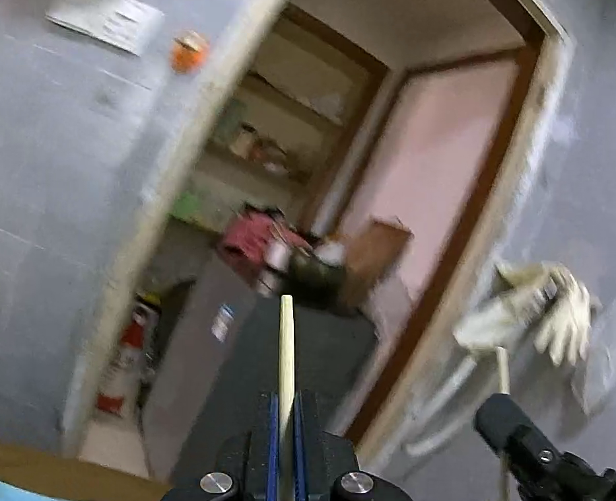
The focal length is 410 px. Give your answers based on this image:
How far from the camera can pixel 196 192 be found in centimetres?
195.2

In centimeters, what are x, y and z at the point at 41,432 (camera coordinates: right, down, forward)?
(-51.8, 34.0, 60.2)

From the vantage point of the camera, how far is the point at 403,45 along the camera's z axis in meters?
2.061

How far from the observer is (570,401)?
2.275 feet

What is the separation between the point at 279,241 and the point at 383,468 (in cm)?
90.8

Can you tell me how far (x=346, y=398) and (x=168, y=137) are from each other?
1067mm

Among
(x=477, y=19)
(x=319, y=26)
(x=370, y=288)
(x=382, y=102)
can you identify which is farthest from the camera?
(x=382, y=102)

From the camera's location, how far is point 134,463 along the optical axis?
4.285ft

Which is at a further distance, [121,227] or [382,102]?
[382,102]

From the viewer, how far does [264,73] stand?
1.967 m

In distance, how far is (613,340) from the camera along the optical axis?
0.623 meters

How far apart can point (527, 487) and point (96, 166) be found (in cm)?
66.0

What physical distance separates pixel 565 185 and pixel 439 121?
762mm

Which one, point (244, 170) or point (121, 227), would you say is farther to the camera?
point (244, 170)

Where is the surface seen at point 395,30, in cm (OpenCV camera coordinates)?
(49.5, -122.6, 197.1)

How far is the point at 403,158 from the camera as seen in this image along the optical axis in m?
1.714

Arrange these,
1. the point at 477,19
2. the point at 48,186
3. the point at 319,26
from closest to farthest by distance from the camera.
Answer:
the point at 48,186 < the point at 477,19 < the point at 319,26

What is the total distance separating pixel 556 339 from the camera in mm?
673

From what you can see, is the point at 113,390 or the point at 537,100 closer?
the point at 537,100

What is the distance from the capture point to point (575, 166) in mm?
913

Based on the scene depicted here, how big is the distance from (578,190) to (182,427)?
1.373 metres

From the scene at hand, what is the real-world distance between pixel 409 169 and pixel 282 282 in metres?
0.717

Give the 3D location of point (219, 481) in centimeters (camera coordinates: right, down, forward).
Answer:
(-1.9, 5.0, 7.7)
